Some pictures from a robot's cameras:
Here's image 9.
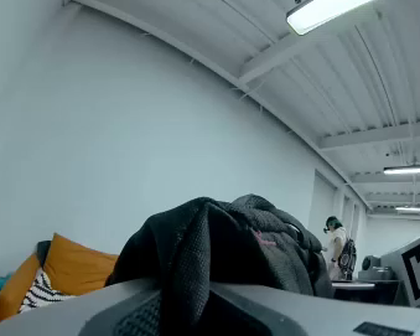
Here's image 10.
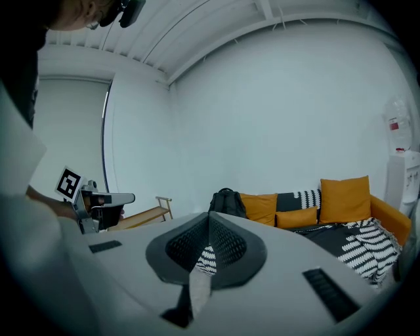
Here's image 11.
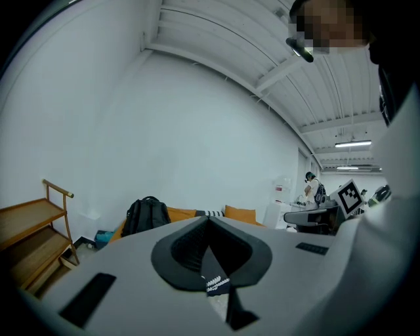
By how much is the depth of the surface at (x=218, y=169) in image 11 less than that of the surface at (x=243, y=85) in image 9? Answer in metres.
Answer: 0.72 metres
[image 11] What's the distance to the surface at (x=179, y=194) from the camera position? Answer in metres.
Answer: 1.00 metres
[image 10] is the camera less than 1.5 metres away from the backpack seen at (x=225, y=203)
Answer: yes
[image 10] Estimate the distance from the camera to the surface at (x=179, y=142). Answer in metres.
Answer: 1.43 metres
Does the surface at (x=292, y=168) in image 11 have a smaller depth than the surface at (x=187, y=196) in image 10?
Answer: no
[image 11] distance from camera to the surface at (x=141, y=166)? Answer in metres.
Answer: 0.85 metres
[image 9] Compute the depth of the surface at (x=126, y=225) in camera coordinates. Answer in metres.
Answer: 1.31 metres
